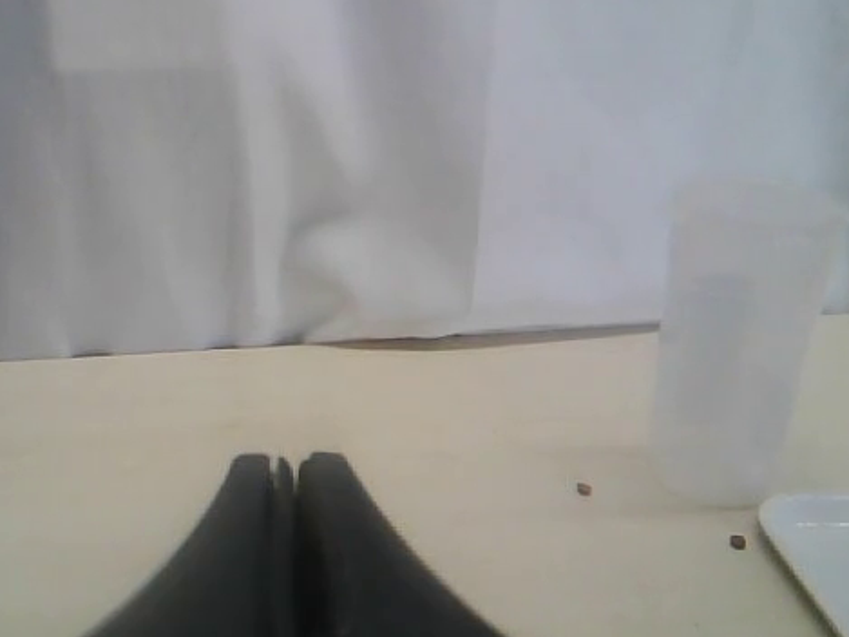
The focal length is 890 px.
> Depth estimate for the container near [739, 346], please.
18.3 inches.
